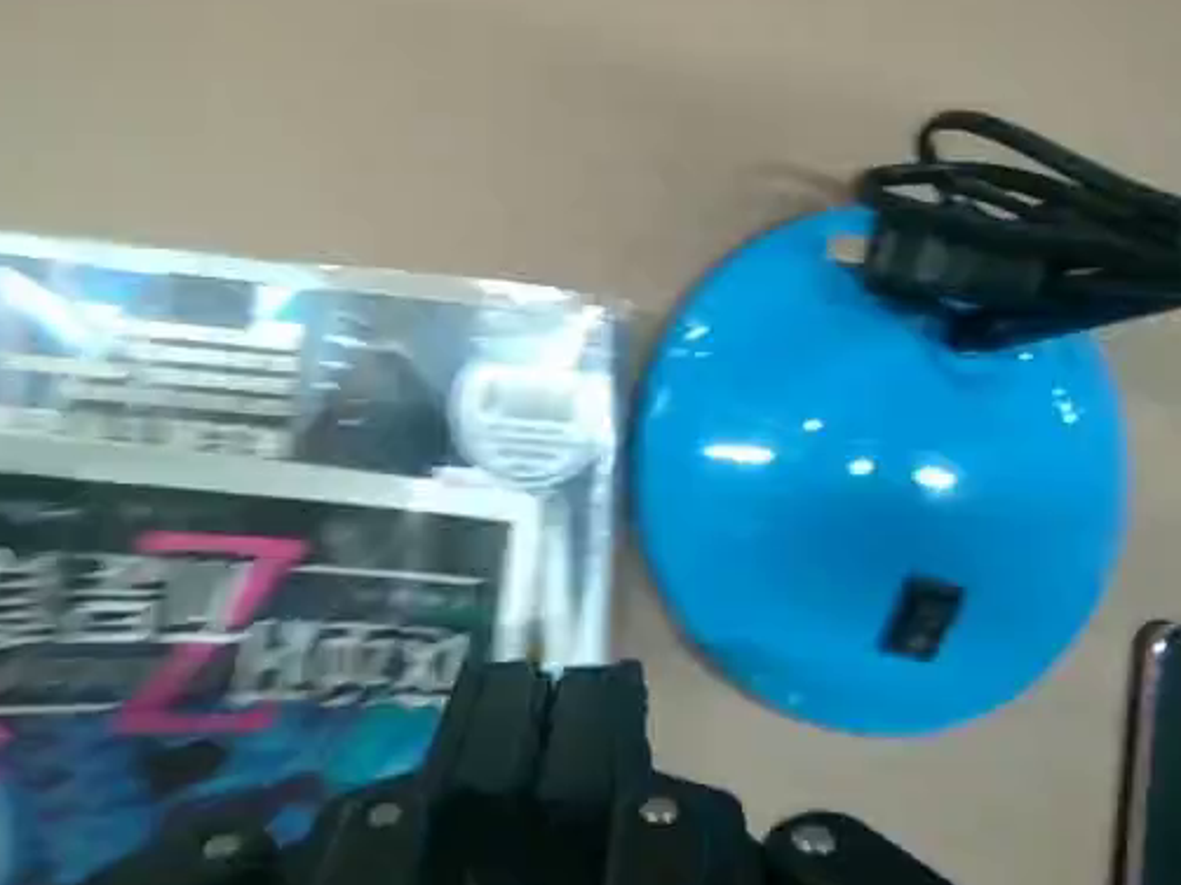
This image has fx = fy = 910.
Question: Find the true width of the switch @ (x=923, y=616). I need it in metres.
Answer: about 0.014 m

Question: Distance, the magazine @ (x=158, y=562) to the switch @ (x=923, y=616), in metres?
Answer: about 0.166 m

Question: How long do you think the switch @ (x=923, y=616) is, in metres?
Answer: about 0.021 m

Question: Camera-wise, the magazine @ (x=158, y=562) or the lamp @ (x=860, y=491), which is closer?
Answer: the magazine

